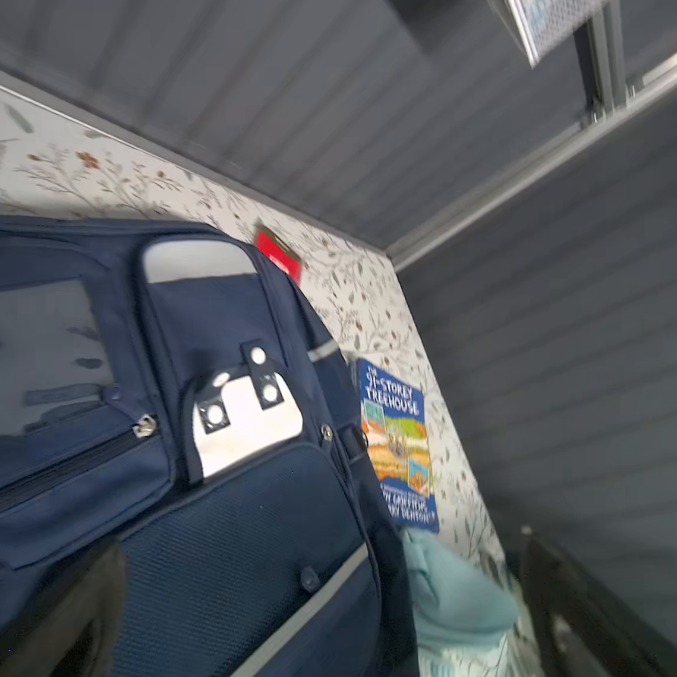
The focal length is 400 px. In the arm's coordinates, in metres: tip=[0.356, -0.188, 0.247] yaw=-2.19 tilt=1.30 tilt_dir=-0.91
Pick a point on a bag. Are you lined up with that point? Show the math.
Bag: pixel (30, 386)
Spot straight below the gripper: (38, 634)
Gap right in the picture ≈ -0.049 m
Gap up in the picture ≈ 0.107 m
Picture right, in the arm's axes = (cos(yaw), sin(yaw)) = (cos(-2.19), sin(-2.19)) = (-0.580, -0.814)
Picture up, in the arm's axes = (-sin(yaw), cos(yaw)) = (0.814, -0.580)
Move = gap right × picture right + gap up × picture up = -0.049 × (-0.580, -0.814) + 0.107 × (0.814, -0.580) = (0.116, -0.022) m
Target = tip + move = (0.356, -0.188) + (0.116, -0.022) = (0.472, -0.210) m
Distance to move = √(0.116² + (-0.022)²) = 0.118 m
Lined up (within 0.02 m)? 0.118 ≥ 0.02, so no
